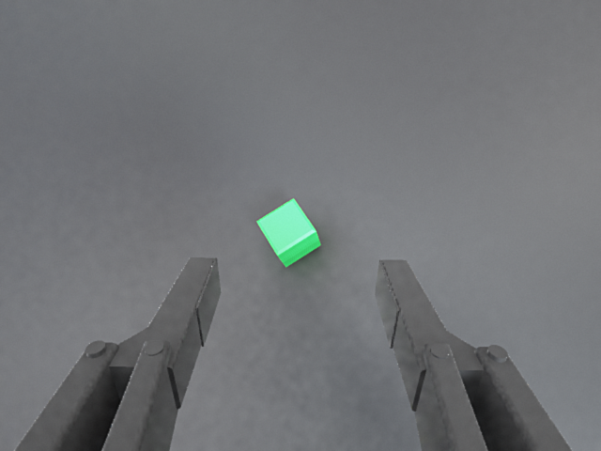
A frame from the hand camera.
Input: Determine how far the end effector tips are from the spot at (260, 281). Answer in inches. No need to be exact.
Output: approx 2 inches
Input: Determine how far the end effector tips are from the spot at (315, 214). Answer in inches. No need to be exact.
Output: approx 3 inches
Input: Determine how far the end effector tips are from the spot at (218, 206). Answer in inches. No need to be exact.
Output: approx 4 inches
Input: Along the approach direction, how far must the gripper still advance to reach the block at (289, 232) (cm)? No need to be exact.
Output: 4 centimeters more.
